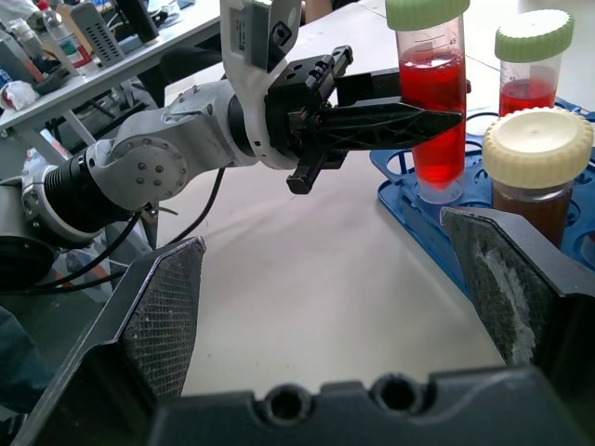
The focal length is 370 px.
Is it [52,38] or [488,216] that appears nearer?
[488,216]

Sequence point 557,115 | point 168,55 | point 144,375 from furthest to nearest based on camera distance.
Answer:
point 168,55 → point 557,115 → point 144,375

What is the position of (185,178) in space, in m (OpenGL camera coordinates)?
(-0.078, 0.032, -0.267)

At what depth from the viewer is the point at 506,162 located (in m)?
0.139

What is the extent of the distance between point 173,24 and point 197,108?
1.337 m

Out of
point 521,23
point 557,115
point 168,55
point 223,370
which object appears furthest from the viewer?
point 168,55

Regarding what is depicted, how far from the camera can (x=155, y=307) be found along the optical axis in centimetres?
7.2

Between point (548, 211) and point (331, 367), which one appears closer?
point (548, 211)

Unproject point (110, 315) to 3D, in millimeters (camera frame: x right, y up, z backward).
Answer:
(-32, -16, -65)

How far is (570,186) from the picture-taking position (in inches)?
5.62

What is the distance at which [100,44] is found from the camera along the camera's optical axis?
1.224 m

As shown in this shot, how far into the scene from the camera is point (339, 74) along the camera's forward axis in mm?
229

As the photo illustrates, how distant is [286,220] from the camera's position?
0.328 metres

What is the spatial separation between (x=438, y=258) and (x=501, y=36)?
5.27 inches

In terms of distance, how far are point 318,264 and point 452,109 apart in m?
0.148

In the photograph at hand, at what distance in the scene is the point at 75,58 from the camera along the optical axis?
1.296m

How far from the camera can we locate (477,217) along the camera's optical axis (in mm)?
84

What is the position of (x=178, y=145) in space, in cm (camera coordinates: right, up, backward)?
(-7.7, 5.3, -24.9)

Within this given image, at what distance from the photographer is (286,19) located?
0.191 meters

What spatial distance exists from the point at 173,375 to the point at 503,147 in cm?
13.8

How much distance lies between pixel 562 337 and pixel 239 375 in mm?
207

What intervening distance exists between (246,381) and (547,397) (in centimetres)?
21.2

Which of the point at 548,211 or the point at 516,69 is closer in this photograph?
the point at 548,211
